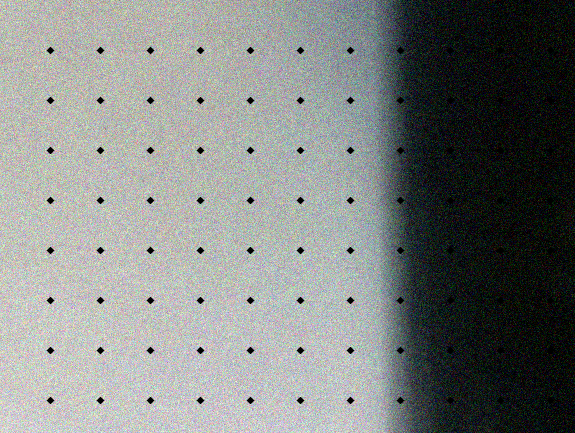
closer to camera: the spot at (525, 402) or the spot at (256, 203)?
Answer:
The spot at (525, 402).
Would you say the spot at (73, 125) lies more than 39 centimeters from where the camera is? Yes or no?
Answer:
No.
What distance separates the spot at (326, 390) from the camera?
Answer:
Around 15.9 centimeters.
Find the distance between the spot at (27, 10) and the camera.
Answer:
Around 15.2 centimeters.
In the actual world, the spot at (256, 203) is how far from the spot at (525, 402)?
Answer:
Around 7.0 centimeters.
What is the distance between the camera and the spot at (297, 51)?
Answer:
Around 14.7 centimeters.
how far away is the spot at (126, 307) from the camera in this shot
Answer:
Around 16.1 centimeters.
